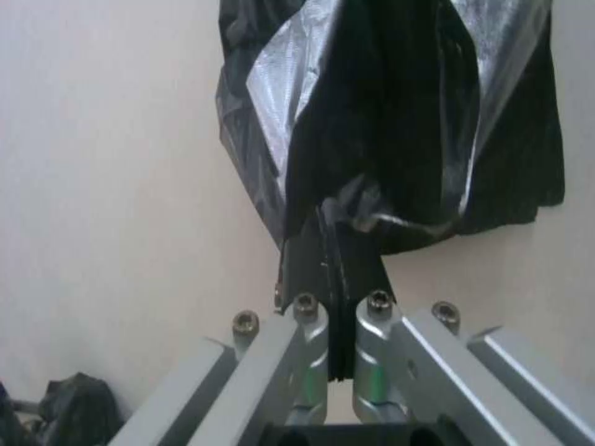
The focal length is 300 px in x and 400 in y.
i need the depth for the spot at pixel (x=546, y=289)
Roughly 349 millimetres.
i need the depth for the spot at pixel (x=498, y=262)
Roughly 361 millimetres.
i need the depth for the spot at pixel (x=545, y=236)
Roughly 331 millimetres.
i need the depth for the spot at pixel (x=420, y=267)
Roughly 402 millimetres.
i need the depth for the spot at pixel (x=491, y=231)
Roughly 352 millimetres.
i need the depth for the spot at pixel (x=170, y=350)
Roughly 567 millimetres.
